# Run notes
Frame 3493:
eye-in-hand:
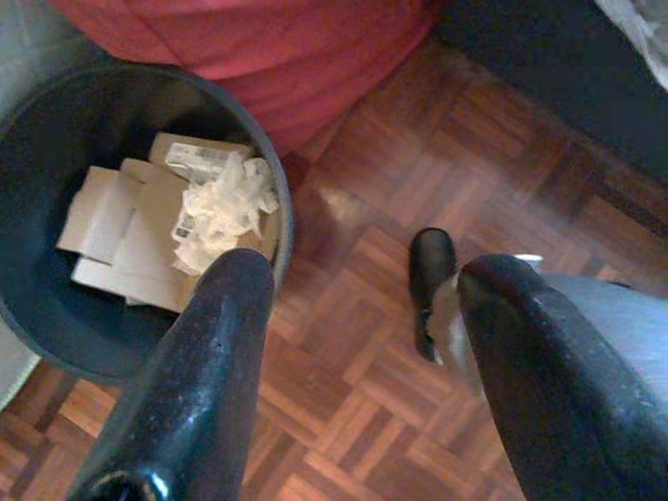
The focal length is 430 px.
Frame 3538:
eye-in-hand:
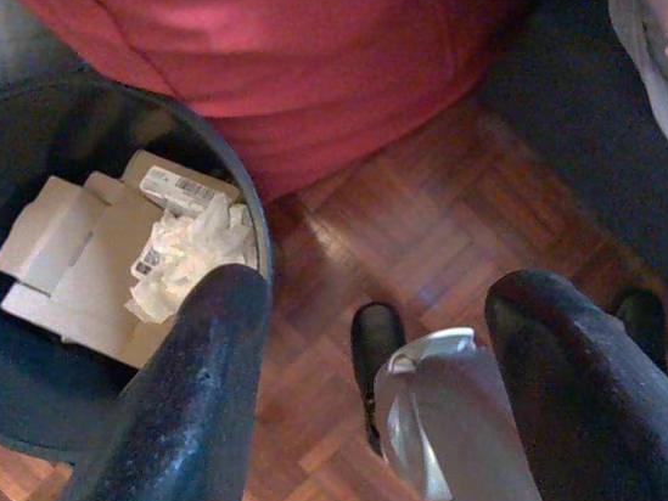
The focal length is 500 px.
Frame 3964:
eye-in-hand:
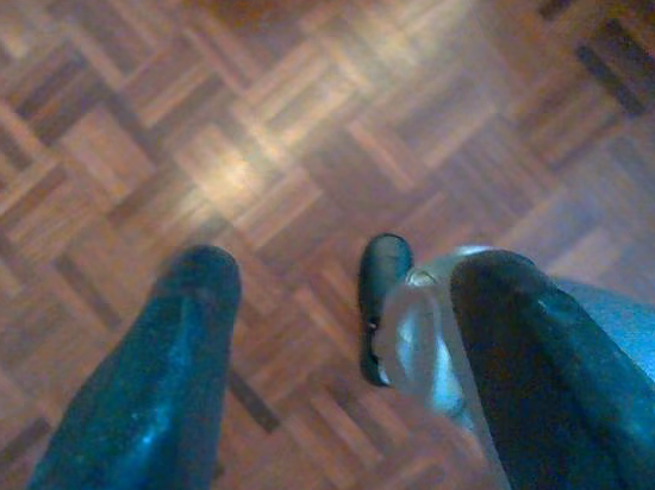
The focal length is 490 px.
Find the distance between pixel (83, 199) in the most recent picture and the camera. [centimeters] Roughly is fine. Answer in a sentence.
Relative to the camera, pixel (83, 199) in the most recent picture sits at a depth of 67 cm.
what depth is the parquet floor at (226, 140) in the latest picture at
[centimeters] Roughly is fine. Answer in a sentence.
The estimated depth of the parquet floor at (226, 140) in the latest picture from the camera is 68 cm.
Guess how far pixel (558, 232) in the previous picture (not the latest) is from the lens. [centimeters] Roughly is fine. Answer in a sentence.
Along the camera's viewing axis, pixel (558, 232) in the previous picture (not the latest) is 63 cm out.
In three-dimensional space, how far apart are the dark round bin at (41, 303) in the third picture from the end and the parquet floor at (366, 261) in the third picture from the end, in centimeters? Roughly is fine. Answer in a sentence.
The dark round bin at (41, 303) in the third picture from the end and the parquet floor at (366, 261) in the third picture from the end sit about 40 cm from each other.
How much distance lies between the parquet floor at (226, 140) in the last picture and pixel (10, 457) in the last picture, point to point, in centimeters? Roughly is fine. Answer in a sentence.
A string stretched from the parquet floor at (226, 140) in the last picture to pixel (10, 457) in the last picture would measure 55 cm.
